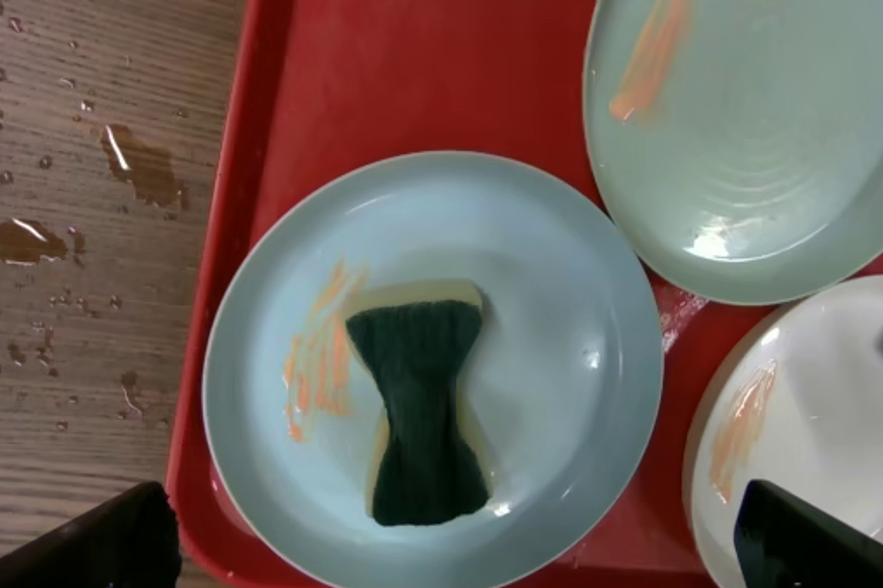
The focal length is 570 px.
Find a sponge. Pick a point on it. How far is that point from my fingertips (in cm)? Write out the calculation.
Where the fingertips would meet: pixel (451, 513), depth: about 9.5 cm
Sponge: pixel (412, 321), depth: about 20.9 cm
Forward = object depth - fingertip depth = 20.9 - 9.5 = 11.4 cm
Right of the fingertips: about -1.6 cm
Down from the fingertips: about -3.1 cm
Distance = sqrt(forward^2 + right^2 + down^2) = sqrt(11.4^2 + (-1.6)^2 + (-3.1)^2) = 11.9 cm
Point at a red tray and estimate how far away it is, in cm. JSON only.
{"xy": [380, 78], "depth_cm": 21.3}
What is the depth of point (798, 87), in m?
0.251
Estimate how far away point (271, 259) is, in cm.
20.7
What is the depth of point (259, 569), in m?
0.231
